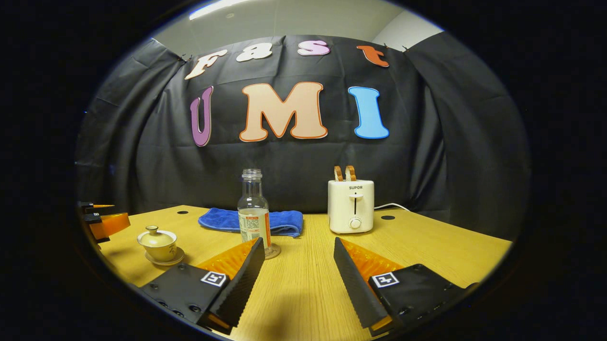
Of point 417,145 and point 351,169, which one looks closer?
point 351,169

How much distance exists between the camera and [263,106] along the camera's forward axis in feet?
1.984

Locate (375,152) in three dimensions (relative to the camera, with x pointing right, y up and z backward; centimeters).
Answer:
(29.5, 8.8, -57.3)

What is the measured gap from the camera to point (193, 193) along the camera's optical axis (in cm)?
63.9

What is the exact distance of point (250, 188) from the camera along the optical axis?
0.272 m

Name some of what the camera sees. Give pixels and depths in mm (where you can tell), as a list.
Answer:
- wooden table (427, 247)
- lidded teacup (158, 242)
- folded blue towel (280, 222): 410 mm
- round coaster (272, 251): 279 mm
- water bottle (254, 211)
- white toaster (351, 206): 362 mm

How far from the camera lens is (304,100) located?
59.9 cm

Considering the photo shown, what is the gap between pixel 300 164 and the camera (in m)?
0.602

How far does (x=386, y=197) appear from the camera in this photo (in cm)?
57.7

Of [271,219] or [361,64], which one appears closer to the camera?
[271,219]

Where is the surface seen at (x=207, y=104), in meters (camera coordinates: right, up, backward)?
(-0.440, 0.346, -0.532)

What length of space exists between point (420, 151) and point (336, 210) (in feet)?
1.768

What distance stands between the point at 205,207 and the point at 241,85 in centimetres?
74.0

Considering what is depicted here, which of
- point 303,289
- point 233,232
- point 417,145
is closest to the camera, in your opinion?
point 303,289

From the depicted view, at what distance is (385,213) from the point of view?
0.519 metres

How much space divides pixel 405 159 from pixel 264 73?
0.842 meters

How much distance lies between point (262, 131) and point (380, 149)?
1.656 feet

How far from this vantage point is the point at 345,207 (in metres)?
0.367
